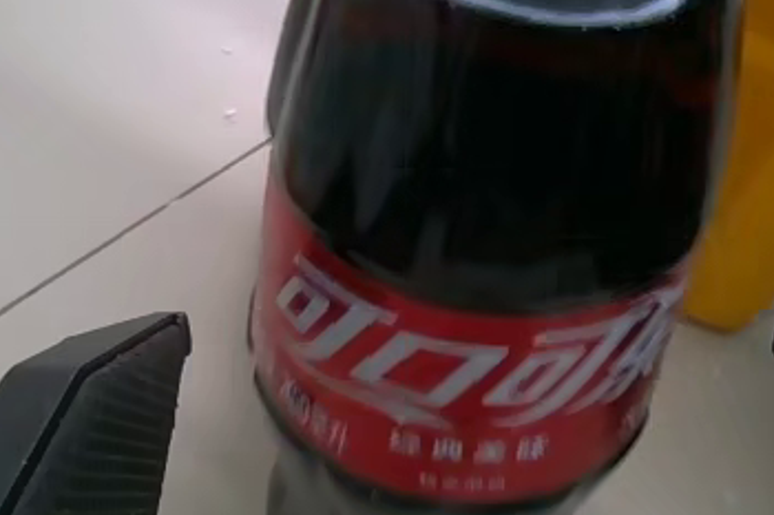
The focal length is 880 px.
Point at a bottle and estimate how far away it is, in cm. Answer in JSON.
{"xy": [509, 47], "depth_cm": 8.0}
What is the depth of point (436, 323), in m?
0.094
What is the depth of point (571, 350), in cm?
9.7
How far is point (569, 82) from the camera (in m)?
0.082
